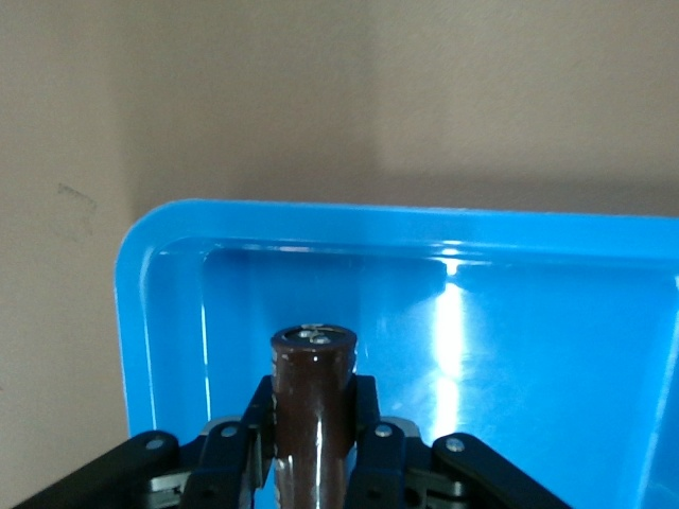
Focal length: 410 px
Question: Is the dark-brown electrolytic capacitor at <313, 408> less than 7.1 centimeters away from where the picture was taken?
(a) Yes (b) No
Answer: b

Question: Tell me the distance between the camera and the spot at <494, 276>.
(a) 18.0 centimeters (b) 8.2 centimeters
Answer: a

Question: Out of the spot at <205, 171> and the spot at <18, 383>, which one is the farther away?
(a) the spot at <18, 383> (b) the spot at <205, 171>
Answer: a

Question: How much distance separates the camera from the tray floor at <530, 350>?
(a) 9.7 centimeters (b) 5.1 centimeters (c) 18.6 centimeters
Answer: c

